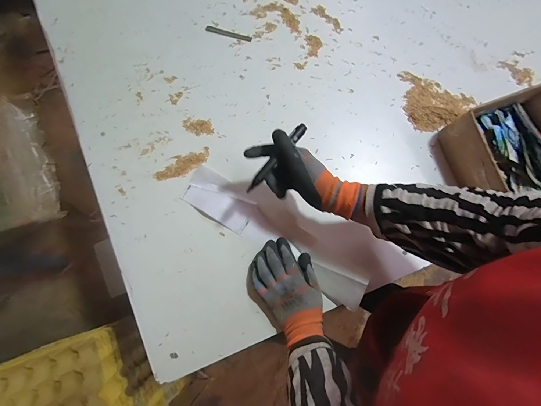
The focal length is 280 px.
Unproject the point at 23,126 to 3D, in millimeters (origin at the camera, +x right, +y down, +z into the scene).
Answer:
(-637, -197, 718)

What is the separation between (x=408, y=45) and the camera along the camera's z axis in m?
0.603

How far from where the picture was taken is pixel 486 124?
1.664 feet

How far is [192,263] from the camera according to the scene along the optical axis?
506 mm

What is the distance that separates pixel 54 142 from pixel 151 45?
1085 mm

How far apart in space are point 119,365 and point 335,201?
29.13 inches

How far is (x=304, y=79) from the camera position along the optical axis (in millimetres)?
581

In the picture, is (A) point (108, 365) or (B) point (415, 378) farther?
(A) point (108, 365)

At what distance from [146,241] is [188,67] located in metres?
0.365

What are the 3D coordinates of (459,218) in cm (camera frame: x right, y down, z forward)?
(22.1, 1.8, 32.5)

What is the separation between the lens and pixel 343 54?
59.1 centimetres

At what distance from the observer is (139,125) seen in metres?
0.556

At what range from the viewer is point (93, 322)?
4.431 feet

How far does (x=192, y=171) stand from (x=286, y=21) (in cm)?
38.9

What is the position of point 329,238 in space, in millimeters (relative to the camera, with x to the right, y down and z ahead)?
(107, 64, 504)

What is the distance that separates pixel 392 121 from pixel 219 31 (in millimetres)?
413

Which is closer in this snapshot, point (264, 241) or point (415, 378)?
point (415, 378)

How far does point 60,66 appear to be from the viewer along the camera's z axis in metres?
0.586

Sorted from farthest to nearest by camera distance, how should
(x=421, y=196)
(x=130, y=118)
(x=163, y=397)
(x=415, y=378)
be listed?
(x=163, y=397) > (x=130, y=118) > (x=421, y=196) > (x=415, y=378)

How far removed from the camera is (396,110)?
566mm

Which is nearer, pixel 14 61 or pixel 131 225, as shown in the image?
pixel 131 225

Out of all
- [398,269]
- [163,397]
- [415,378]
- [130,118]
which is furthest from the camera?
[163,397]

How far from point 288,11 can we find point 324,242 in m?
0.509
